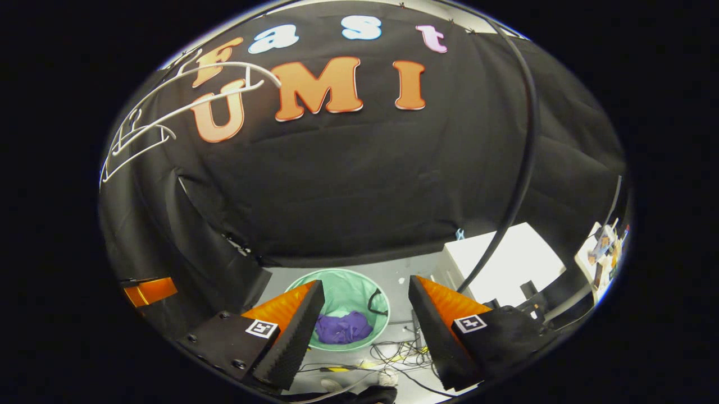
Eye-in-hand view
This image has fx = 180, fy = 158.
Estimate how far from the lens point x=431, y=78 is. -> About 0.603 m from the camera.
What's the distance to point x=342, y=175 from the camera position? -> Maybe 0.856 m.
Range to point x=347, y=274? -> I'd estimate 0.723 m.
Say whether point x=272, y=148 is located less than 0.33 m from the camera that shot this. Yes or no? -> No
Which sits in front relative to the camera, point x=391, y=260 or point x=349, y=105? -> The nearer one is point x=349, y=105.
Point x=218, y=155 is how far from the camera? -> Close to 0.623 m.
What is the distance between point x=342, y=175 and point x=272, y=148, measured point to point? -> roughly 0.367 m
